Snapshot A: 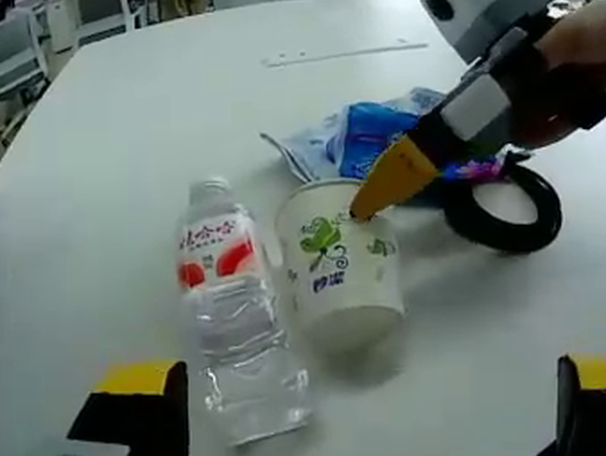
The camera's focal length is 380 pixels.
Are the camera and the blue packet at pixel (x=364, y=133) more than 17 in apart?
no
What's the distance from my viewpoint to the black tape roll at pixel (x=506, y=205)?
10.9 in
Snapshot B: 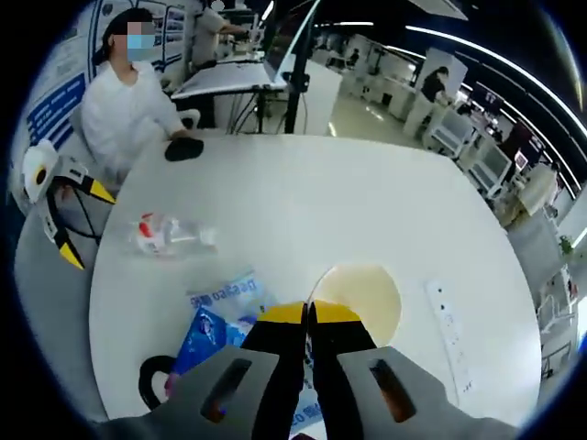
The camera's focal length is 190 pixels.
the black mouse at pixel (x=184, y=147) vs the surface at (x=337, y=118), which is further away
the surface at (x=337, y=118)
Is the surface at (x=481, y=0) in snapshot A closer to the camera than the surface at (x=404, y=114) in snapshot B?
yes
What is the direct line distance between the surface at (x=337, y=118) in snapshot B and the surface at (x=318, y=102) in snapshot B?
38.0 in
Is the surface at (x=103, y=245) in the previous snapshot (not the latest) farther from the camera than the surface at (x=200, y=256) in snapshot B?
yes
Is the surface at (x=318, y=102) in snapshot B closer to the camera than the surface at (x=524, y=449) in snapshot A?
no
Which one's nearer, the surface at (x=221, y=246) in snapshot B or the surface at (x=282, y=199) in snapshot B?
the surface at (x=221, y=246) in snapshot B
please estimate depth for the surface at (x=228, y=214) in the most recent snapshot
11.8 in
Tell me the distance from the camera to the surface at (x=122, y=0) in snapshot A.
78.7 in
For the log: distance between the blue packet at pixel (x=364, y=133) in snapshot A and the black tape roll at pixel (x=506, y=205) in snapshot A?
5.2 in
